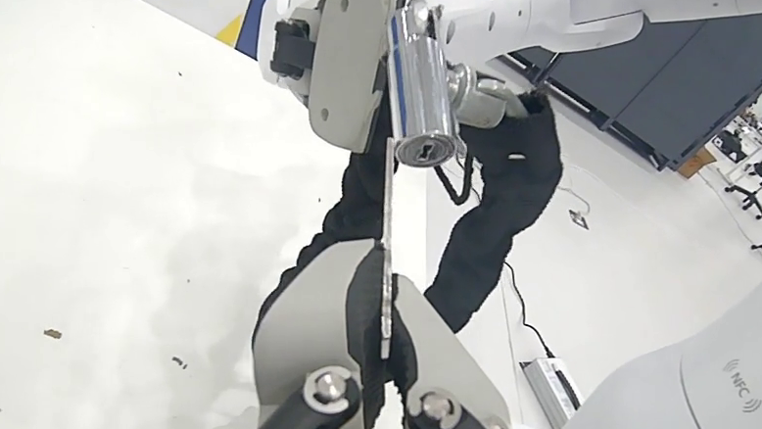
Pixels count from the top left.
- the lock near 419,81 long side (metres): 0.053
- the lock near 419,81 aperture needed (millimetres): 17
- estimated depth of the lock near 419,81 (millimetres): 134
